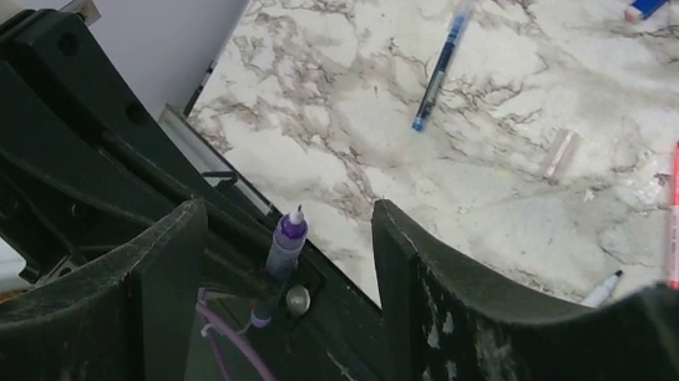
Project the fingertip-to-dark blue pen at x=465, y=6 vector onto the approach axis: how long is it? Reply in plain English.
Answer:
31.3cm along the approach axis.
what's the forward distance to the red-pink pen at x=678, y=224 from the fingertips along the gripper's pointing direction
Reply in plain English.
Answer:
About 8.0cm along the axis.
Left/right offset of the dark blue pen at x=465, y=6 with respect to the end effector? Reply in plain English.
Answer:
Something like 15.6cm to the right.
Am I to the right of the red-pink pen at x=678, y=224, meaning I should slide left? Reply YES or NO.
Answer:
NO
